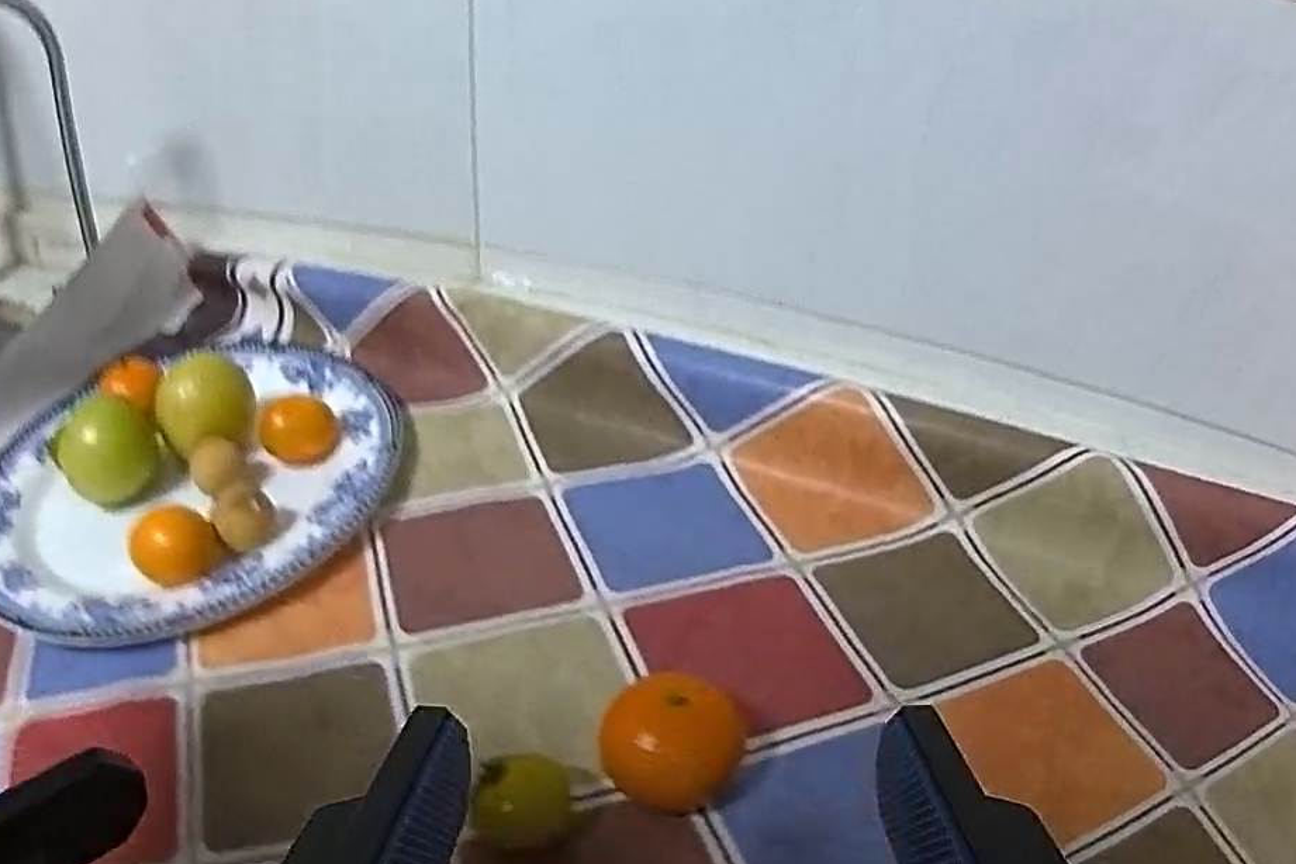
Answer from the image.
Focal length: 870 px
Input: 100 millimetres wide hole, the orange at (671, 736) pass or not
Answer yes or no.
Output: Yes.
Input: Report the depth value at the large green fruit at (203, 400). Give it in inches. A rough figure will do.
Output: ~14 inches.
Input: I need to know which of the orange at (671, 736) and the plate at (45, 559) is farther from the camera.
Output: The plate.
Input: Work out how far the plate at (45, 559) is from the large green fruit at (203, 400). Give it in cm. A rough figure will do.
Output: ~10 centimetres.
